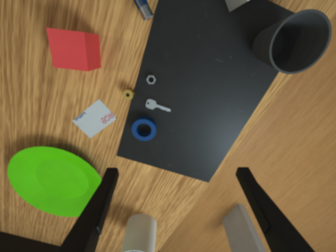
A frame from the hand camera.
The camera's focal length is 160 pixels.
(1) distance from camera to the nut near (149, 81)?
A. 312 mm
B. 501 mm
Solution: A
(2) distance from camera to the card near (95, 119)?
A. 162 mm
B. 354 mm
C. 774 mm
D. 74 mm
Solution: B
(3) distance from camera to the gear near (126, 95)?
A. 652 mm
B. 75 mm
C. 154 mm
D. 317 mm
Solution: D
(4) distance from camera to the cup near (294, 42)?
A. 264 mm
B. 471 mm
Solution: A
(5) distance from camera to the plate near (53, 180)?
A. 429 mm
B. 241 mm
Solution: A
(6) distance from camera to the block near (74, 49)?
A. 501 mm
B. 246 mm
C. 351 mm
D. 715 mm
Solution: B
